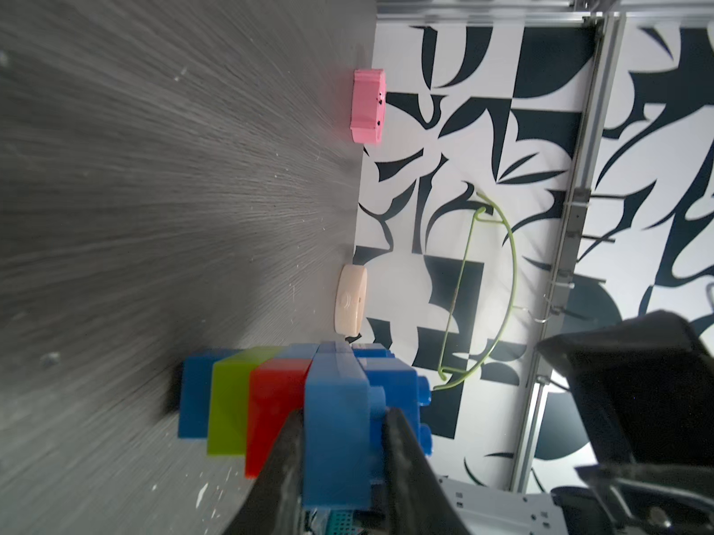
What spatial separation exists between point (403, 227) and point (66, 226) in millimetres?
655

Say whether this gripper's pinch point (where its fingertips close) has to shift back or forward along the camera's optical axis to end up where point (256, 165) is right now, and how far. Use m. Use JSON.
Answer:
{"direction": "forward", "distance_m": 0.081}

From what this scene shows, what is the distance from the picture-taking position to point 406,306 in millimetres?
727

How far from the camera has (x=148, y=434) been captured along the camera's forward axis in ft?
0.40

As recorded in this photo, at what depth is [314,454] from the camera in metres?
0.07

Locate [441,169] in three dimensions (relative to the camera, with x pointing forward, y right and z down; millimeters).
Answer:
(670, 185, -204)

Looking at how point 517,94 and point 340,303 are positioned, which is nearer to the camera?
point 340,303

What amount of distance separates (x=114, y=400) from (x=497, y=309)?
0.71 meters

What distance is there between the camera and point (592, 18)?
574mm

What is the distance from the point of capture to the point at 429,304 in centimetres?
71.7

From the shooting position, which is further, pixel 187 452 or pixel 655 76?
pixel 655 76

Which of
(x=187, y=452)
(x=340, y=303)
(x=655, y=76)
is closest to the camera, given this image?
(x=187, y=452)

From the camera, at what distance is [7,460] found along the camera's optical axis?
72 mm

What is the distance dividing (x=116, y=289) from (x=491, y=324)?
72.4cm

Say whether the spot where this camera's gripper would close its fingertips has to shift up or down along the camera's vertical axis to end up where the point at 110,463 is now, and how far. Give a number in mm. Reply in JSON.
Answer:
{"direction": "down", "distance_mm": 18}

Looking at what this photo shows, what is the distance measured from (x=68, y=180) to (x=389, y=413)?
0.11 metres

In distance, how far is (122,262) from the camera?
0.10 m

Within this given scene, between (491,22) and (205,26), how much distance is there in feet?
2.32

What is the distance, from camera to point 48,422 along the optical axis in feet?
0.27

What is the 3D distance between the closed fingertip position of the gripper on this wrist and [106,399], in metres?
0.08

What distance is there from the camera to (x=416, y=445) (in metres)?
0.07

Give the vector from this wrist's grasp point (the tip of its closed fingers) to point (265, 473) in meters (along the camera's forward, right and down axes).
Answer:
(-0.033, -0.014, -0.006)

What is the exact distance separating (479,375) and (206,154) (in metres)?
0.74

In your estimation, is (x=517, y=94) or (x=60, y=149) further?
(x=517, y=94)

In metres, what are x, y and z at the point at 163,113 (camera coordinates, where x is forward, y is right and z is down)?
(0.105, -0.072, -0.054)

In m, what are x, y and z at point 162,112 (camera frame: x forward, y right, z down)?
(0.103, -0.071, -0.053)

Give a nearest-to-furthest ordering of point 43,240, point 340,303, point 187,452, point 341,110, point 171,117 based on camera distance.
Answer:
point 43,240
point 171,117
point 187,452
point 341,110
point 340,303
